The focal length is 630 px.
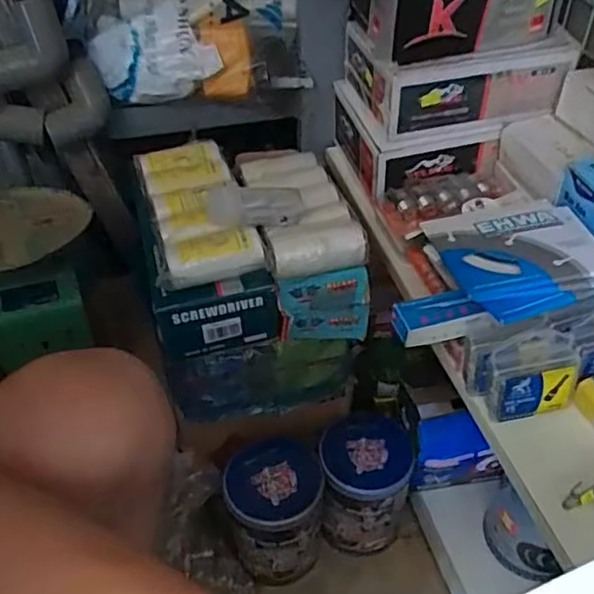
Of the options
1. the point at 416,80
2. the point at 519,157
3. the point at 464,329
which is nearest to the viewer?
the point at 464,329

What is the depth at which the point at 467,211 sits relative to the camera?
63.4 cm

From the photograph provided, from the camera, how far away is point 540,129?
715mm

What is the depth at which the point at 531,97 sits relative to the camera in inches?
27.67

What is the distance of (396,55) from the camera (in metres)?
0.660

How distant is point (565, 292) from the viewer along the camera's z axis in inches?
20.48

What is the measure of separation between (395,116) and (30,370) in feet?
1.526

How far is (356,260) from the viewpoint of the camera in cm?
61.3

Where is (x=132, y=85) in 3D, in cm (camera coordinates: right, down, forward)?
(-19.8, -25.5, 77.6)

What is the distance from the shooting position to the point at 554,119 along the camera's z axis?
70.9 centimetres

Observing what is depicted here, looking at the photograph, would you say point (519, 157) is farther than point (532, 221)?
Yes

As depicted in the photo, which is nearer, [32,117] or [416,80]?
[416,80]

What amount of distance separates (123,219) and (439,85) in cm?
44.5

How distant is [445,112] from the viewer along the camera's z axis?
0.692 meters

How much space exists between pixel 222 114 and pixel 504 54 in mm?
352

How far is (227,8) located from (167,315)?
15.81 inches

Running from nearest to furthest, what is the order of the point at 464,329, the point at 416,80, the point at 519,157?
the point at 464,329 → the point at 416,80 → the point at 519,157

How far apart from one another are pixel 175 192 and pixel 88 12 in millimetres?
281

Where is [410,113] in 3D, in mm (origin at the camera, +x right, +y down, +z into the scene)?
(123, -198, 682)

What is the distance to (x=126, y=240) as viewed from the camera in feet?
2.868

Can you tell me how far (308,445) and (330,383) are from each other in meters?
0.079

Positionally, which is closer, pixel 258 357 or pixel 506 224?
pixel 506 224

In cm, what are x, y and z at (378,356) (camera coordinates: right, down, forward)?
(12.6, 9.2, 95.6)
